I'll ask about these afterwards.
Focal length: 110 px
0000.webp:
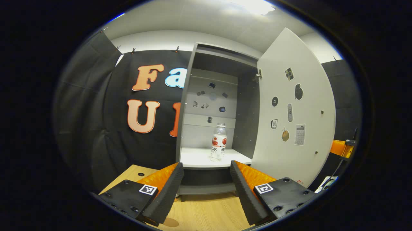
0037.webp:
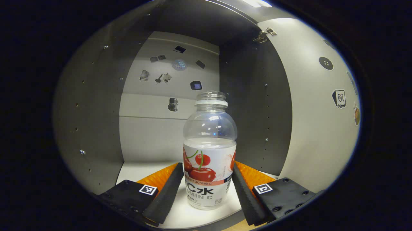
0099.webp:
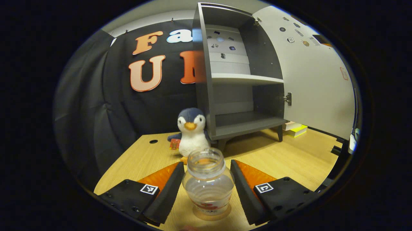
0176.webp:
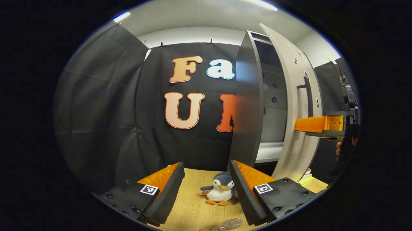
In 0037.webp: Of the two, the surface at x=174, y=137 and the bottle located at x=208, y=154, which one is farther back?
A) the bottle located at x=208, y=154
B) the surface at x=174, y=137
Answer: B
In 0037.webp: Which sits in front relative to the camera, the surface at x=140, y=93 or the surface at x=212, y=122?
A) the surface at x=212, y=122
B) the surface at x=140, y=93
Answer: A
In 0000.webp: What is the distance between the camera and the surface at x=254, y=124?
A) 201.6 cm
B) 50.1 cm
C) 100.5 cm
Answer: B
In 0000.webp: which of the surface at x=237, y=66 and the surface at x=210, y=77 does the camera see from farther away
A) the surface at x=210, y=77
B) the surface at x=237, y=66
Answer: A
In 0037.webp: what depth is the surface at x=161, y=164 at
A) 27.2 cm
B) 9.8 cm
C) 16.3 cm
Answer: A
